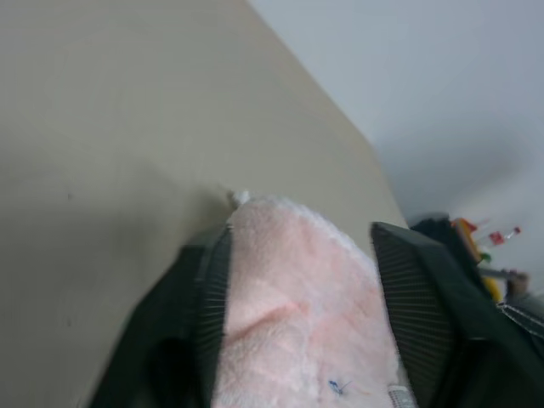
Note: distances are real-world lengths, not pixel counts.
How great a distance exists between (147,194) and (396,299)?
13.8 cm

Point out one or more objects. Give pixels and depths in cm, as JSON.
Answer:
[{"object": "towel", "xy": [297, 314], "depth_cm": 17.6}]

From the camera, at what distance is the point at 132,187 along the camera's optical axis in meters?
0.172

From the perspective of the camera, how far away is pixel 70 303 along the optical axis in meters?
0.117

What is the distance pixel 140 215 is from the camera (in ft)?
0.544

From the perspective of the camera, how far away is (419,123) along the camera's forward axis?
0.889 metres

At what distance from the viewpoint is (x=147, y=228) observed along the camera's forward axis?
165 millimetres

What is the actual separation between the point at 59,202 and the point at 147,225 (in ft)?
0.136

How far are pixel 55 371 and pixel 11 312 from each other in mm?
23

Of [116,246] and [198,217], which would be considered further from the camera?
[198,217]

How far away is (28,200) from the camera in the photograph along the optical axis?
0.126 meters

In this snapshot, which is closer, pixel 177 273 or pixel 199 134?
pixel 177 273

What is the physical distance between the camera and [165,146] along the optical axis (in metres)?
0.211

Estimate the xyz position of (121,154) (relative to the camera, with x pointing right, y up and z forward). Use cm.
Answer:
(-8.0, 2.7, 17.8)

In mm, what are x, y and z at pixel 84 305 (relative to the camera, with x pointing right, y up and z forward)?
(-68, -36, 120)

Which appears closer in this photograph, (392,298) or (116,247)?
(392,298)

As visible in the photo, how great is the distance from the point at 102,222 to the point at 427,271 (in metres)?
0.131

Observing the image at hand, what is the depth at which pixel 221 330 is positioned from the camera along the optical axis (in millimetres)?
79
